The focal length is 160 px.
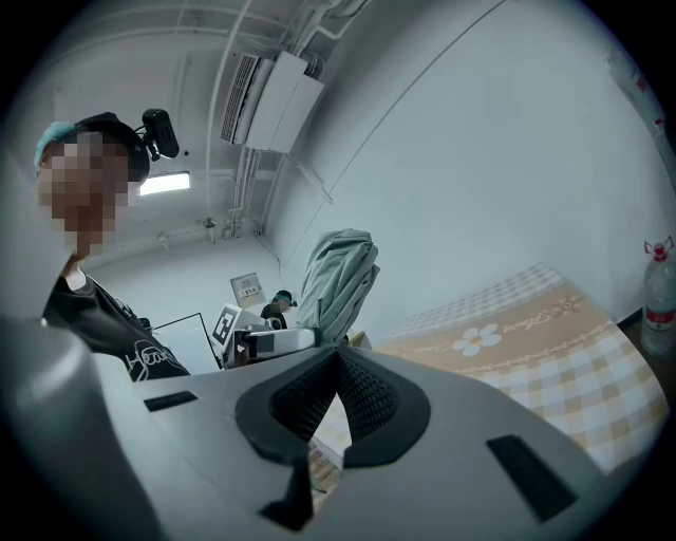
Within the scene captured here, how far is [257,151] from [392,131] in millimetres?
1586

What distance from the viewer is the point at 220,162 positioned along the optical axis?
60.48 inches

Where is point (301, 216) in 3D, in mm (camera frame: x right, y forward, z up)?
(-464, 1996, 677)

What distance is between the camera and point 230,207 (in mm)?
2164

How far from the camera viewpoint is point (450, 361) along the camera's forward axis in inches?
16.44

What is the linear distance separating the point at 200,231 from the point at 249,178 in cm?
130.6

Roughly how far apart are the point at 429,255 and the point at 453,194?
0.419m

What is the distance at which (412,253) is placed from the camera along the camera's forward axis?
1.091 meters

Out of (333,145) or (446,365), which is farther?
(333,145)

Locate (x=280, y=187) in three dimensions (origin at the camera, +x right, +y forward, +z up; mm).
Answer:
(-848, 2169, 1205)

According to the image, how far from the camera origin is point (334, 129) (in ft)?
4.248

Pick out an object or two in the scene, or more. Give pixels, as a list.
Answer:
- umbrella (340, 275)

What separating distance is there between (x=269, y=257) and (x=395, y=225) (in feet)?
7.947

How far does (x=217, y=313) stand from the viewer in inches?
79.95

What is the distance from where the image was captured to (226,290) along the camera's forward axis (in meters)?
2.249

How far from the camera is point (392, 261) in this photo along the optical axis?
1233 mm

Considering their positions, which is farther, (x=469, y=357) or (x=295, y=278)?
(x=295, y=278)

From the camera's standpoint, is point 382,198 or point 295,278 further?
point 295,278
